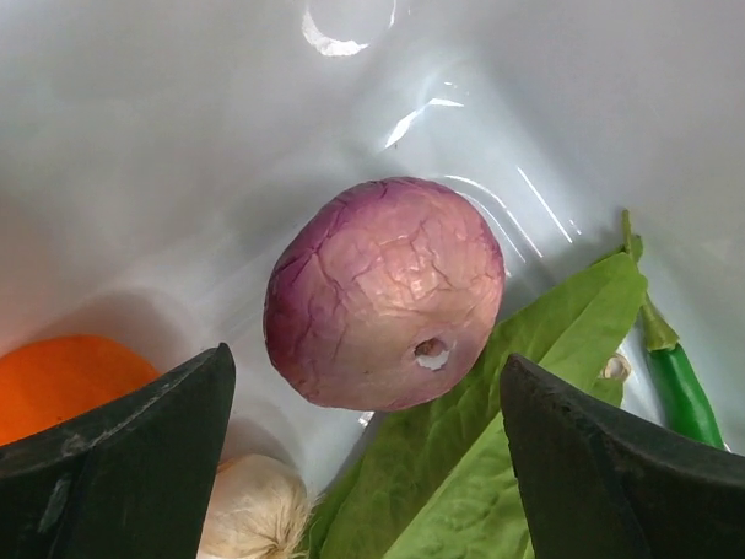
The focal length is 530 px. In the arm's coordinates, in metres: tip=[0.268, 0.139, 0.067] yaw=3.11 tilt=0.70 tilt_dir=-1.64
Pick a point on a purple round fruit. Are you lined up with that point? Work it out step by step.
Purple round fruit: at (388, 289)
Going straight down, the gripper lands at: (363, 366)
Gap right in the picture ≈ 0.006 m
Gap up in the picture ≈ 0.024 m
Picture right, in the arm's axes = (cos(yaw), sin(yaw)) = (cos(3.11), sin(3.11)) = (-1.000, 0.032)
Picture up, in the arm's axes = (-sin(yaw), cos(yaw)) = (-0.032, -1.000)
Move = gap right × picture right + gap up × picture up = 0.006 × (-1.000, 0.032) + 0.024 × (-0.032, -1.000) = (-0.007, -0.024) m
Goal = tip + move = (0.268, 0.139) + (-0.007, -0.024) = (0.261, 0.115) m
Distance to move = √((-0.007)² + (-0.024)²) = 0.025 m
Lined up (within 0.02 m)? 0.025 ≥ 0.02, so no
